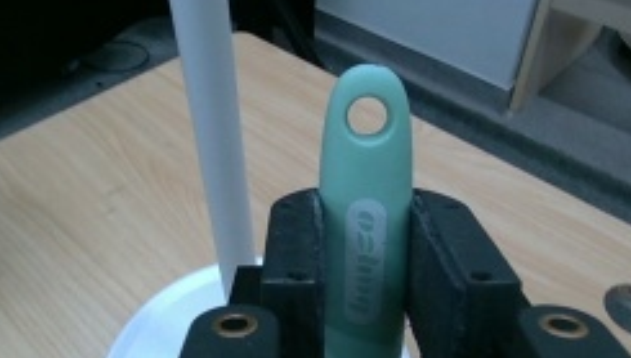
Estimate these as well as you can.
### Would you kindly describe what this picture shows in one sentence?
A black gripper holds a green handle with a hole at its end above a light wood-look table, beside a white pole on a round white base.

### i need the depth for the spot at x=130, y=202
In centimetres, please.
50.0 cm

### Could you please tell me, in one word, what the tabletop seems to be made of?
Wood

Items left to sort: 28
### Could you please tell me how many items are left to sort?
There are 28 items left to sort.

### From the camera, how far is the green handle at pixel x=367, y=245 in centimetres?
10.3 cm

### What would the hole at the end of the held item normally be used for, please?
Hanging it up

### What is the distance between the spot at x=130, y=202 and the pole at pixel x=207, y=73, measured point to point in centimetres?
34.3 cm

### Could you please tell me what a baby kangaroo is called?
A joey

